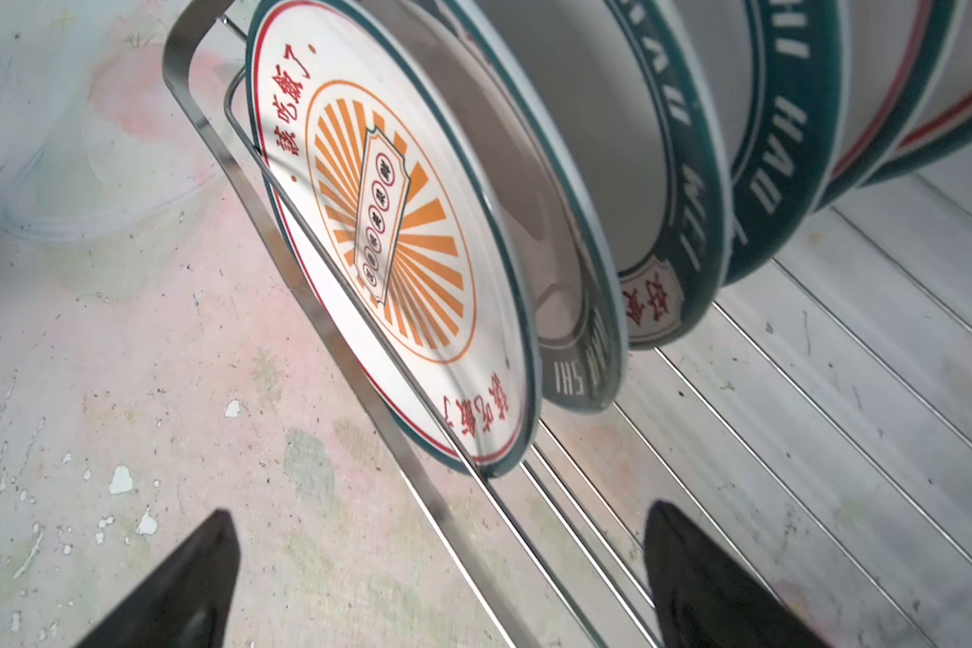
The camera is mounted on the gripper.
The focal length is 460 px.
Direction check: does moving the frontmost plate near (357, 132) to the dish rack near (858, 425) mean going left or right in the image? Answer: right
Down or up in the picture: which way must the frontmost plate near (357, 132) go to end up at the dish rack near (858, 425)? Answer: down
Would the fingertips move past the frontmost plate near (357, 132) with the gripper advancing 0.24m? (Y/N) Answer: Y
